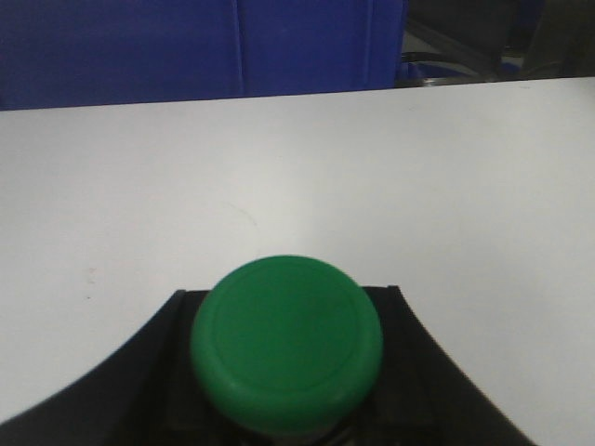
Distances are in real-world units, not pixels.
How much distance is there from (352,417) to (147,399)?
34 mm

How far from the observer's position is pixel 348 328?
82 mm

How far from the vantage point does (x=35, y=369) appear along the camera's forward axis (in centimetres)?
16.4

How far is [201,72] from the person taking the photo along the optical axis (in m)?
0.364

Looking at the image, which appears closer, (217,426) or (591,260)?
(217,426)

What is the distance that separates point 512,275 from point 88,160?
22.1 centimetres

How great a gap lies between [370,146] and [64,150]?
0.572 ft

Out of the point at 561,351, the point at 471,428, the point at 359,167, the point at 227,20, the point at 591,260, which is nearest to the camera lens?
the point at 471,428

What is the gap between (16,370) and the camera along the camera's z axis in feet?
0.536

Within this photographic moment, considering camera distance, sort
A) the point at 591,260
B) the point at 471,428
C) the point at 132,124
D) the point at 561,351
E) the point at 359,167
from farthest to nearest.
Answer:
1. the point at 132,124
2. the point at 359,167
3. the point at 591,260
4. the point at 561,351
5. the point at 471,428

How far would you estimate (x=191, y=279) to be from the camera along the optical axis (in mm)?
195

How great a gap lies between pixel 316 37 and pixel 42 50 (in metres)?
0.205

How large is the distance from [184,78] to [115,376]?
1.047ft

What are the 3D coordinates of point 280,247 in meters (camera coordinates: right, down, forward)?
(-0.002, 0.021, 0.209)

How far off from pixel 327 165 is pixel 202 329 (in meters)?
0.180

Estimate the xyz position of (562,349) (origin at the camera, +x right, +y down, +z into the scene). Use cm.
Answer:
(10.2, 5.4, 17.0)

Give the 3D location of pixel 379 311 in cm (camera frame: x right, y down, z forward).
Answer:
(2.0, 2.3, 9.8)

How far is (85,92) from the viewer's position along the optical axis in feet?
1.199

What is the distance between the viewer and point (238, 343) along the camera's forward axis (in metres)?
0.080

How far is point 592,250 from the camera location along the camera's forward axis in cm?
20.8

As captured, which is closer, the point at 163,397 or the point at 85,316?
the point at 163,397

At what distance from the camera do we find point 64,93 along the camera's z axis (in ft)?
1.192
